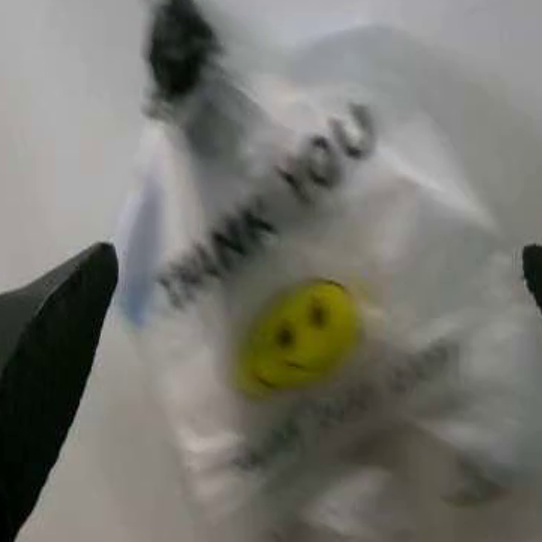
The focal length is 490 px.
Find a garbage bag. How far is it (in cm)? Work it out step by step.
Pixel: (316, 337)
Opposite edges: (140, 352), (471, 185)
Size in pixels = √((471 - 140)² + (352 - 185)²) = 371 px
True size ≈ 32.9 cm
Depth = focal length · true size / size in pixels = 490 · 32.9 / 371 = 43.5 cm
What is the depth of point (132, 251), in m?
0.469
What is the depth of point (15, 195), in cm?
54.0
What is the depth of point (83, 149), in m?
0.499
